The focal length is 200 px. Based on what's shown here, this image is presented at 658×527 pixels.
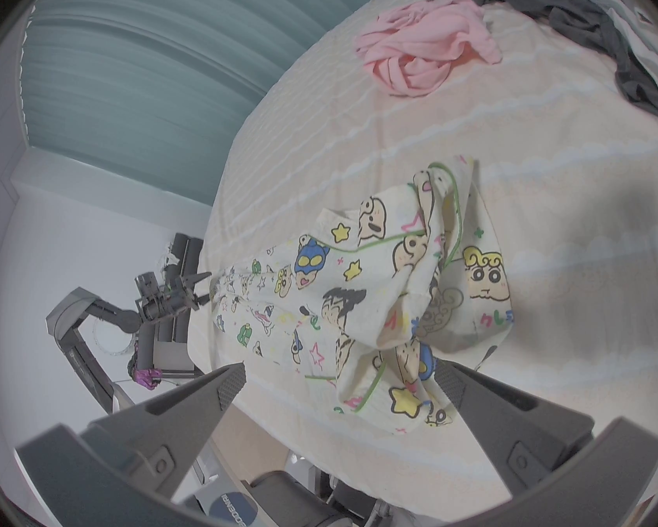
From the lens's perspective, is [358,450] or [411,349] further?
[358,450]

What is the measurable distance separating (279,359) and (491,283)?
265 millimetres

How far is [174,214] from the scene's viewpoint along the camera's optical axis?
199.9 cm

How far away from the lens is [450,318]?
0.138 metres

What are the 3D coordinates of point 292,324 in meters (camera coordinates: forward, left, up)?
(0.230, 0.042, -0.072)

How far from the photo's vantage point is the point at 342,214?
0.811 ft

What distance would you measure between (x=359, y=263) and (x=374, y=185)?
0.106 metres

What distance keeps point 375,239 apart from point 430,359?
0.328 feet

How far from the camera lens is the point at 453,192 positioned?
0.384ft

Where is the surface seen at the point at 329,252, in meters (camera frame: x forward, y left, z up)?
(0.214, -0.001, 0.011)

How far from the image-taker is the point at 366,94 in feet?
0.910

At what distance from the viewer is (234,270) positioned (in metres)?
0.458

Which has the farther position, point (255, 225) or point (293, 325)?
point (255, 225)

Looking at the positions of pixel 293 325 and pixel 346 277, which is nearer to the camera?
pixel 346 277

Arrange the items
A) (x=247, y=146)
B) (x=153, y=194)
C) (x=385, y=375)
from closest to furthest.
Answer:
(x=385, y=375), (x=247, y=146), (x=153, y=194)

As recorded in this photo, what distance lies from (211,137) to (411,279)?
2.002 metres

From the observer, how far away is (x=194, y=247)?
2114 mm

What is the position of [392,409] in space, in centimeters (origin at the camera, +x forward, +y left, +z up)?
(10.1, -3.8, -8.7)

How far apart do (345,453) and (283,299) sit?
19.3cm

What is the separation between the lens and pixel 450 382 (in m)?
0.072

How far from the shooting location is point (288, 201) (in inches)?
14.41

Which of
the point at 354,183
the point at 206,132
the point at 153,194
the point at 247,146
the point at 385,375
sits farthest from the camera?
the point at 153,194

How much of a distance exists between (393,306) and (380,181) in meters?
0.158
